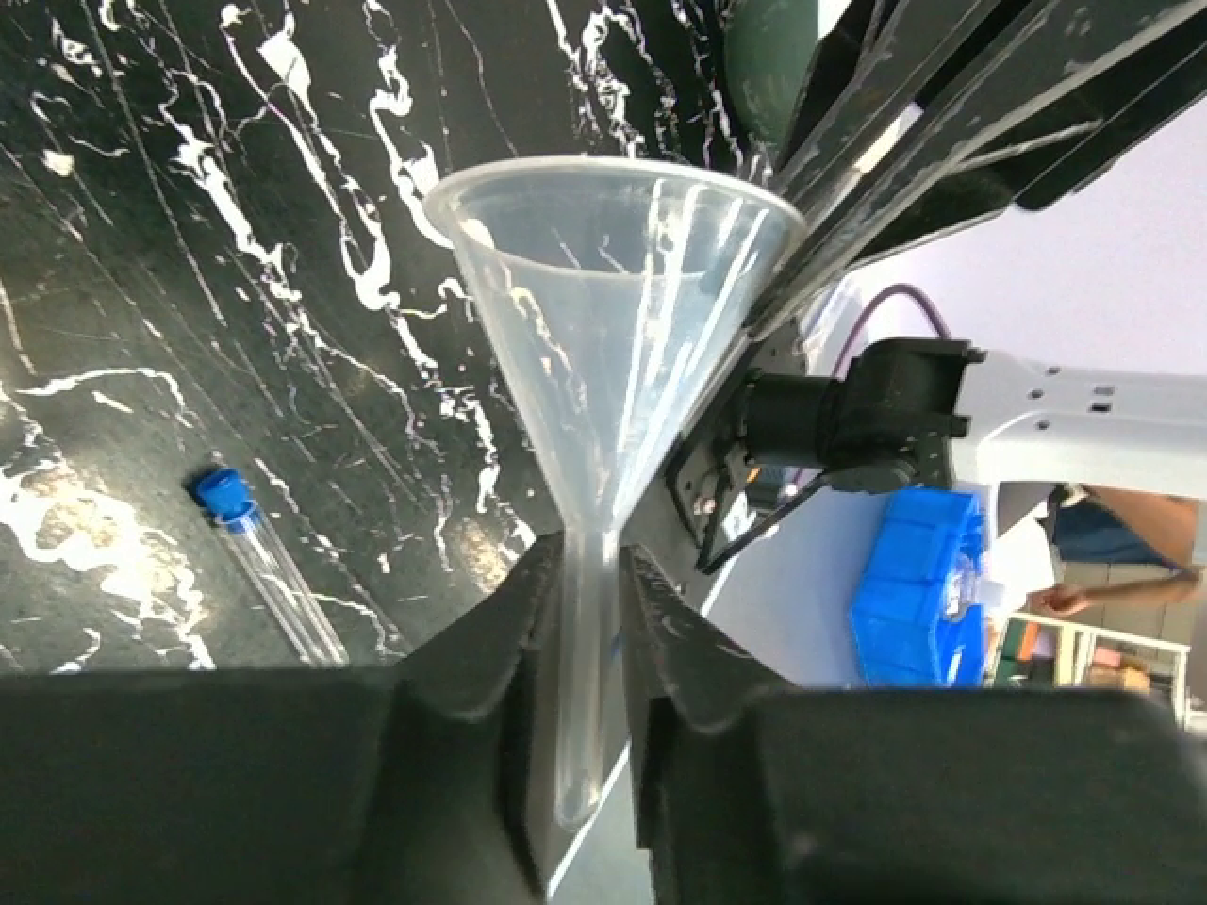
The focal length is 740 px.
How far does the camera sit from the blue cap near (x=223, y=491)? 0.228 m
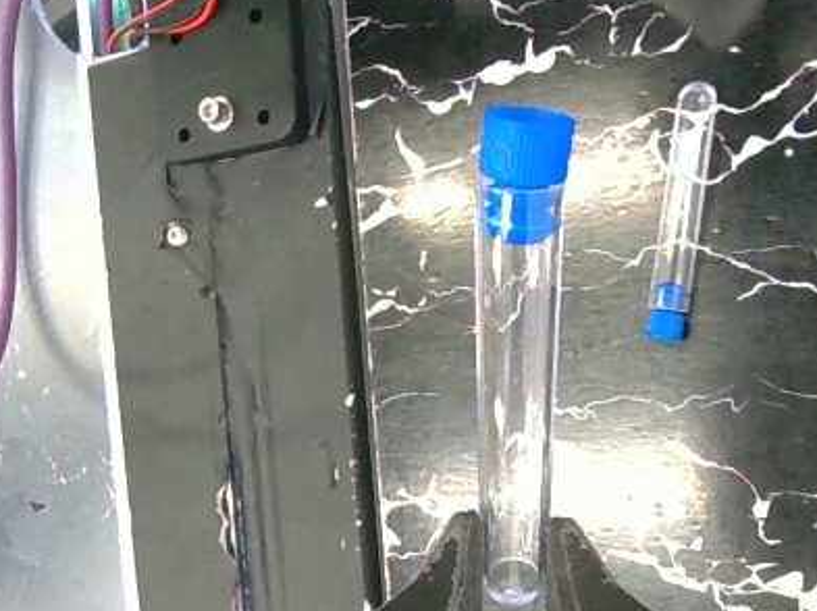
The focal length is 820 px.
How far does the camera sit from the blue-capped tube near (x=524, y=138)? 0.106 m
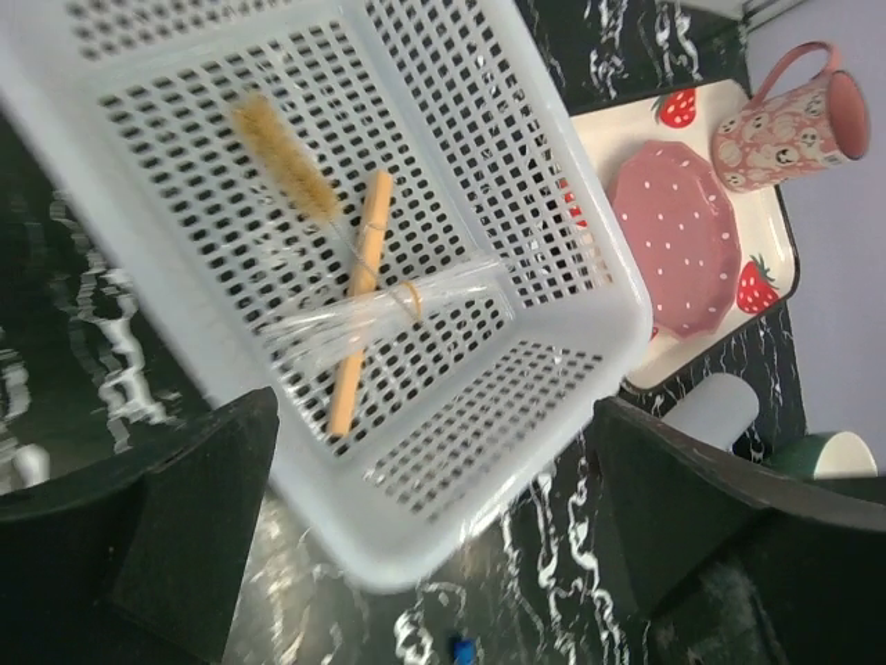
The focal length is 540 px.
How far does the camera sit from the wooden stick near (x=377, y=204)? 0.363 m
